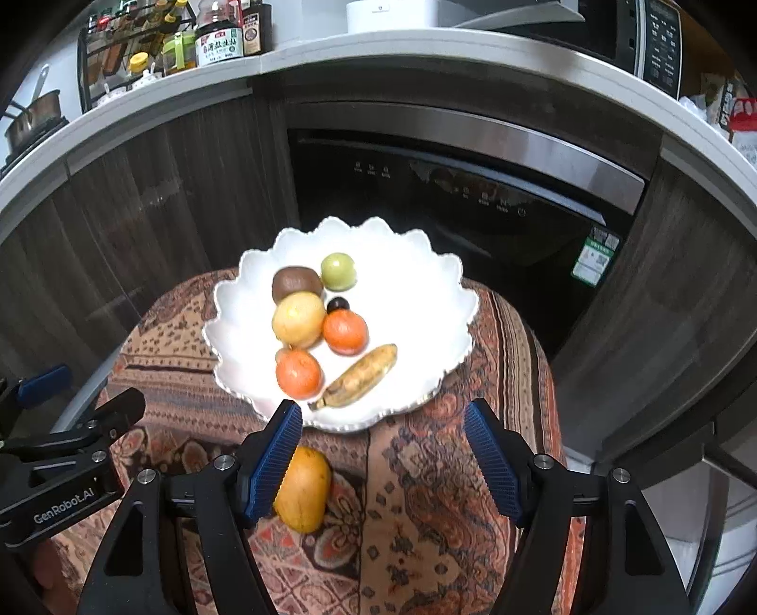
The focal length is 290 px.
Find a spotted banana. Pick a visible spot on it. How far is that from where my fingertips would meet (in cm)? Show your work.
Where the fingertips would meet: pixel (384, 406), depth ~ 12.9 cm
Spotted banana: pixel (359, 377), depth ~ 26.6 cm
Ahead = object depth - fingertip depth = 26.6 - 12.9 = 13.7 cm
Right of the fingertips ~ -2.2 cm
Down from the fingertips ~ 1.1 cm
Distance = sqrt(ahead**2 + right**2 + down**2) = sqrt(13.7**2 + (-2.2)**2 + 1.1**2) = 13.9 cm
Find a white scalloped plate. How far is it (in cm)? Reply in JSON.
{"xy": [417, 294], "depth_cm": 35.1}
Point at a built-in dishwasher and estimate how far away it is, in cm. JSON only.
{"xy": [473, 213], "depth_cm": 38.8}
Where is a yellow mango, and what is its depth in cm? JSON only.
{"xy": [305, 489], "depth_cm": 19.9}
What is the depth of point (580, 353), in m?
0.423
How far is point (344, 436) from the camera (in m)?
0.261
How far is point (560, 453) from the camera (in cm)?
24.4
